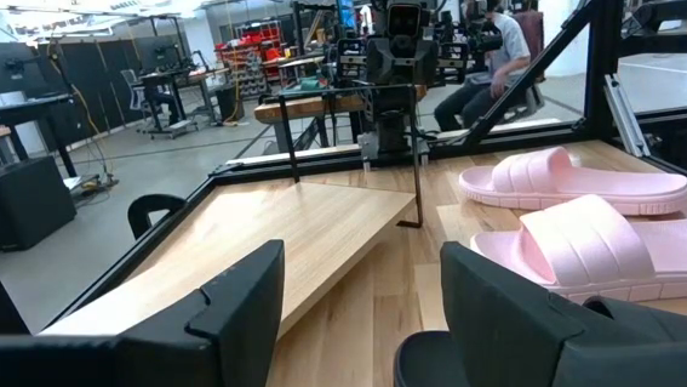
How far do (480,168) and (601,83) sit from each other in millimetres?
266

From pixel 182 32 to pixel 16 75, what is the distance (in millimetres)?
1854

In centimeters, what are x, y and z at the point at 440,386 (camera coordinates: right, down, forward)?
(6.2, 12.4, 25.3)

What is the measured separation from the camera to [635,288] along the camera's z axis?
316mm

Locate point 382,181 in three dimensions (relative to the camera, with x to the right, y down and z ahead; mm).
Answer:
(66, -21, 683)

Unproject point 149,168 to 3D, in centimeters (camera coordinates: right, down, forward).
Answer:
(-191.0, -25.1, 379.2)

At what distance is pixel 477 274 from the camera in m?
0.083

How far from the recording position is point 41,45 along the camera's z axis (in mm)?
3380

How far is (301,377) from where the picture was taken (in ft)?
1.019

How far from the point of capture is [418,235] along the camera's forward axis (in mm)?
489

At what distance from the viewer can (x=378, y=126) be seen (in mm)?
734

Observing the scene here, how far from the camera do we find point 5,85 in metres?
3.030

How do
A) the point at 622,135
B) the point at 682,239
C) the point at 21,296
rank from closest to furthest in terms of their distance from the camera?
1. the point at 682,239
2. the point at 622,135
3. the point at 21,296

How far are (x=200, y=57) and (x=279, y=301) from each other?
501.0cm

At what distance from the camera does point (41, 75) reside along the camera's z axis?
3321 mm

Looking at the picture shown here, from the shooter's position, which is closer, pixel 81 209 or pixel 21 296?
pixel 21 296

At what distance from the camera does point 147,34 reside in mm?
4560

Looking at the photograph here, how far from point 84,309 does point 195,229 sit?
25.2cm

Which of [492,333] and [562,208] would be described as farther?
[562,208]

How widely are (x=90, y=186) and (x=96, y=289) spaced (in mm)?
3649

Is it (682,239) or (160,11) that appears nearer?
(682,239)

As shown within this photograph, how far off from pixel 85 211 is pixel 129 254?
3.231 metres

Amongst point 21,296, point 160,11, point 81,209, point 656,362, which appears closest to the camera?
point 656,362
